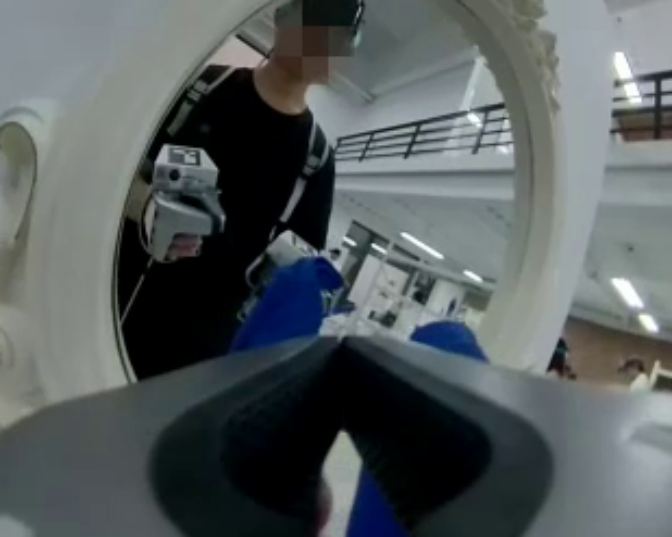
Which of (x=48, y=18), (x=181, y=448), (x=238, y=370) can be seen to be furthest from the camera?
(x=48, y=18)

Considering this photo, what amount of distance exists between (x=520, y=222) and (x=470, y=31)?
0.267m

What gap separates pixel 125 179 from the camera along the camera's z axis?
0.176m

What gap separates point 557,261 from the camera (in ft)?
1.353

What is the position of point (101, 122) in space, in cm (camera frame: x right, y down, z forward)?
(-13.7, -7.6, 15.1)

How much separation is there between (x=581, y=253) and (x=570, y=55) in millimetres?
385

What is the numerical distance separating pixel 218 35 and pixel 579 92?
63.5 cm

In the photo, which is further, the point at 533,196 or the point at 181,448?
the point at 533,196

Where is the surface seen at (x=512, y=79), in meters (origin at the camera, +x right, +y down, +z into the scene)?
(0.236, -0.235, 0.349)

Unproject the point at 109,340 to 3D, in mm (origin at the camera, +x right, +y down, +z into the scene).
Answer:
(-152, 56, 204)

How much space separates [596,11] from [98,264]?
102.1 centimetres

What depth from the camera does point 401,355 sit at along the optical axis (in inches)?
4.04

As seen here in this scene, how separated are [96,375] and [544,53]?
550 mm

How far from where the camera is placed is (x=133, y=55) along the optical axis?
148mm

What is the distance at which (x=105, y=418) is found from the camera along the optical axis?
0.062m

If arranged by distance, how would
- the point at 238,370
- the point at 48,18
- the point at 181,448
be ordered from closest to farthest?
the point at 181,448 → the point at 238,370 → the point at 48,18

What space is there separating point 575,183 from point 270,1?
577mm

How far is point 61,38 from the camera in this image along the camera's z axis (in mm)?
140

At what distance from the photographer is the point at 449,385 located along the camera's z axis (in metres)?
0.082

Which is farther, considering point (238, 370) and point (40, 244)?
point (40, 244)

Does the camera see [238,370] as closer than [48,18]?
Yes

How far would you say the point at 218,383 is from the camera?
0.272 feet

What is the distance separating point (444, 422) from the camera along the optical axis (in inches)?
3.01
